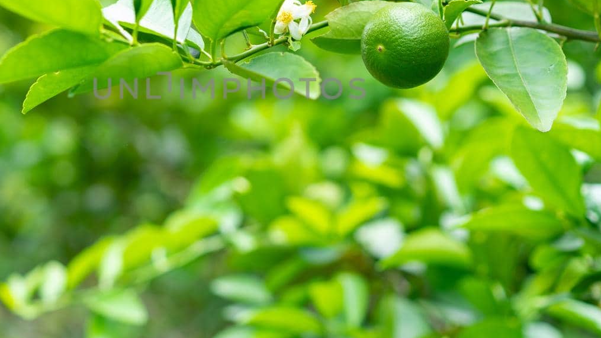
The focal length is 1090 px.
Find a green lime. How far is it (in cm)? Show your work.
Pixel: (405, 45)
Endpoints: (362, 60), (446, 30)
Apparent span = √((446 - 362)² + (60 - 30)²) = 89 px
Real span ≈ 4.0 cm
Distance = focal length · real span / apparent span = 1090 · 4.0 / 89 = 49.0 cm
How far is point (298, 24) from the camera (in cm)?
51.2
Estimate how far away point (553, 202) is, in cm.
62.9
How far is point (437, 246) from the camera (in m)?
0.73
